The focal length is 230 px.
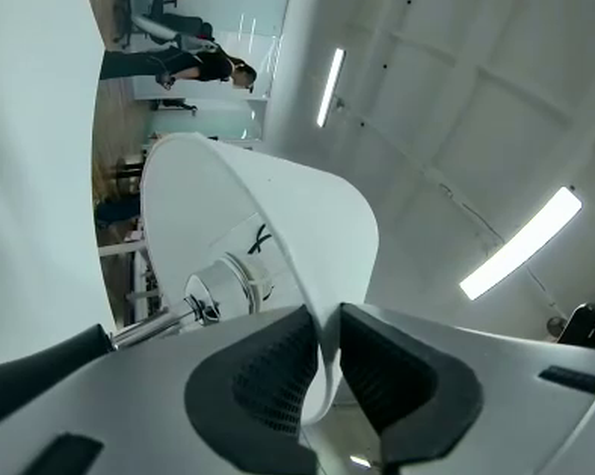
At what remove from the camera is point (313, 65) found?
10.891ft

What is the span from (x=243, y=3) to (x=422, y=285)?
4904mm

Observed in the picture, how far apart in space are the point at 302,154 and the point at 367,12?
303.3 cm

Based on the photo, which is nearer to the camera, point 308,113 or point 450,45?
point 450,45

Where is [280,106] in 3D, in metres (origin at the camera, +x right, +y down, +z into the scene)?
(-0.372, -2.423, 3.791)

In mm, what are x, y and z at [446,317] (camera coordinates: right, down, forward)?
(2001, 1192, 2777)

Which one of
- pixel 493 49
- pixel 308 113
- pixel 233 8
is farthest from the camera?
pixel 308 113

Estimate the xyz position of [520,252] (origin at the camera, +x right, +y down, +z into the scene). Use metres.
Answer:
(1.578, 0.190, 1.222)

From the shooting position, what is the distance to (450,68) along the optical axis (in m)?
1.879

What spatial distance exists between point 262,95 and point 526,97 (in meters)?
3.882

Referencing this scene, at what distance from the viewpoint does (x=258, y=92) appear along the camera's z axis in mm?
3470

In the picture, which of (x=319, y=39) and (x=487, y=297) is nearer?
(x=487, y=297)

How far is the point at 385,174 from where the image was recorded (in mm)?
3307

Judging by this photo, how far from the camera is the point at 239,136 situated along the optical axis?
4.254 meters

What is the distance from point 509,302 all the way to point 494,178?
1414 millimetres

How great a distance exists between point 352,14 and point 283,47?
4.657ft

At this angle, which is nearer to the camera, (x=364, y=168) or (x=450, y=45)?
(x=450, y=45)

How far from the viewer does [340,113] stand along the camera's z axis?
3.785 meters

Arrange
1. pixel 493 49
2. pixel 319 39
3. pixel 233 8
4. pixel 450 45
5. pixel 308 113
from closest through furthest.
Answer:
pixel 493 49 < pixel 450 45 < pixel 233 8 < pixel 319 39 < pixel 308 113

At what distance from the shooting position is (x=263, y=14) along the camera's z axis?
2.426 m

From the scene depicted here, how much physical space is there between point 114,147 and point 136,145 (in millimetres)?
1068

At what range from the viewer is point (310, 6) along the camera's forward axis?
8.117 feet

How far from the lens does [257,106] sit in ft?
12.808
